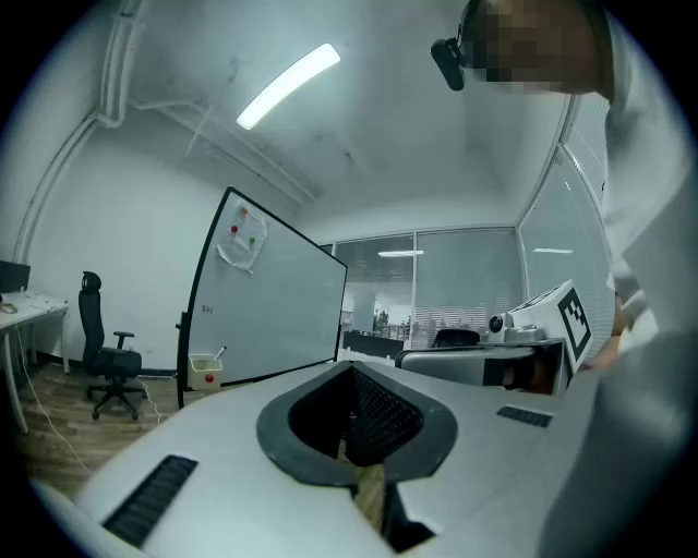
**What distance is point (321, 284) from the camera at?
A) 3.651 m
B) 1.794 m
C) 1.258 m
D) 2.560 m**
C

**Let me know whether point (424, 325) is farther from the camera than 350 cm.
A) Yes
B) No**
B

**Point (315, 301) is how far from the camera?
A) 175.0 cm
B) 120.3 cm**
B

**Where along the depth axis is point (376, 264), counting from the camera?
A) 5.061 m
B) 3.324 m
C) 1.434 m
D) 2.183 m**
D

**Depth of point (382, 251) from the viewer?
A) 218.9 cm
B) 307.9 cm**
A

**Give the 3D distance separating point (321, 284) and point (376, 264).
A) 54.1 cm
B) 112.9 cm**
B

